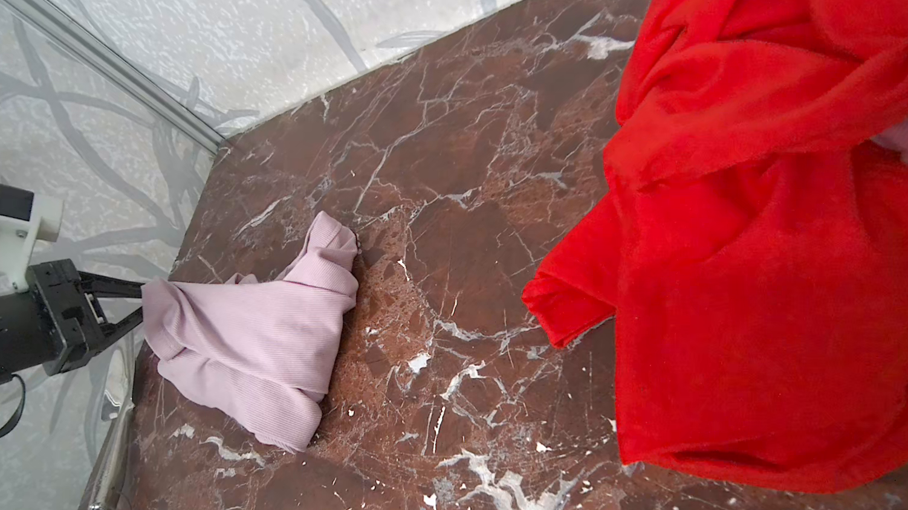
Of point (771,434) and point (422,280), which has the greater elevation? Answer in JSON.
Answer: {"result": "point (771,434)"}
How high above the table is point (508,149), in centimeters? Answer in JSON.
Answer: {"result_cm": 0.0}
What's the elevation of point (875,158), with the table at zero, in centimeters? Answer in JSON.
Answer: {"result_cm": 5.6}
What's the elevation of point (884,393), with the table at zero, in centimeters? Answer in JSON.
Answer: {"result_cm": 2.6}
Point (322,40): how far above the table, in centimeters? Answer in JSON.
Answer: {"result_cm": 4.1}
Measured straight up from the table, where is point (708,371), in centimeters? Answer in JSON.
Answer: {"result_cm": 3.4}
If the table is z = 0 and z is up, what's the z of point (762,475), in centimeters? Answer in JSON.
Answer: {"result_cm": 1.6}
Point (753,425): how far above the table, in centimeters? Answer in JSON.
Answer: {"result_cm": 2.3}
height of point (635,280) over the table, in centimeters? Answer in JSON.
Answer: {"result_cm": 5.6}
